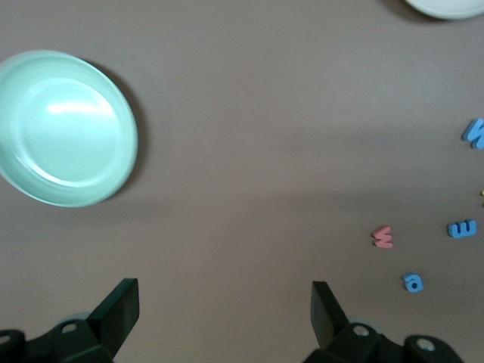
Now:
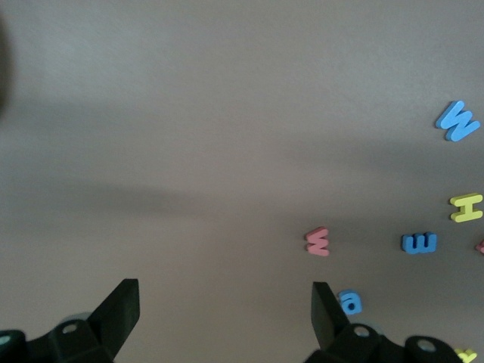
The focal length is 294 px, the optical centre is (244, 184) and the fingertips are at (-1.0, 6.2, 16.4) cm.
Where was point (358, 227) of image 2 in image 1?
[412, 222]
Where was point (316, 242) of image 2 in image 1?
[382, 238]
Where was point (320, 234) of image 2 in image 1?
[384, 231]
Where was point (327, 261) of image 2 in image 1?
[393, 251]
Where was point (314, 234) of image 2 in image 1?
[379, 232]
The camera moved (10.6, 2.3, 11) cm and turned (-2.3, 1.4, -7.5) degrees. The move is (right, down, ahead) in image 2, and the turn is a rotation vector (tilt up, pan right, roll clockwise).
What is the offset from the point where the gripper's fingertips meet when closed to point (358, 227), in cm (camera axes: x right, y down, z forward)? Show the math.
Same point in image 1: (412, 222)
Lens distortion: small, but the point shifts too little to triangulate reliably
Depth by eye ≈ 35.2 cm
Right of the camera = (x - centre x) · depth / focal length = (358 - 244) · 35.2 / 294 = 13.6 cm
Down from the camera = (y - centre y) · depth / focal length = (227 - 184) · 35.2 / 294 = 5.1 cm
Offset = (right, down, depth) - fingertips = (13.6, 5.1, 35.2) - (-1.0, 6.2, 16.4) = (14.6, -1.1, 18.8) cm
Would the fingertips close on that exact spot? no
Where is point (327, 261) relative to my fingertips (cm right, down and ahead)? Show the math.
Same point in image 1: (393, 251)
Lens distortion: small
With the camera's turn undone = (393, 251) rotated by (2.3, -1.4, 7.5) degrees = (374, 256)
Parallax in x = 374 - 327 = 47 px
Pixels from centre = 374 - 244 = 130 px
Depth = (focal length · move right - pixels from centre · move ahead) / parallax = (294 · 10.6 - 130 · 11) / 47 = (3116.4 - 1430) / 47 = 1686.4 / 47 = 35.9 cm
Right of the camera = (x - centre x) · depth / focal length = (327 - 244) · 35.9 / 294 = 10.1 cm
Down from the camera = (y - centre y) · depth / focal length = (261 - 184) · 35.9 / 294 = 9.4 cm
Offset = (right, down, depth) - fingertips = (10.1, 9.4, 35.9) - (-1.0, 6.2, 16.4) = (11.1, 3.2, 19.5) cm
Would the fingertips close on that exact spot? no
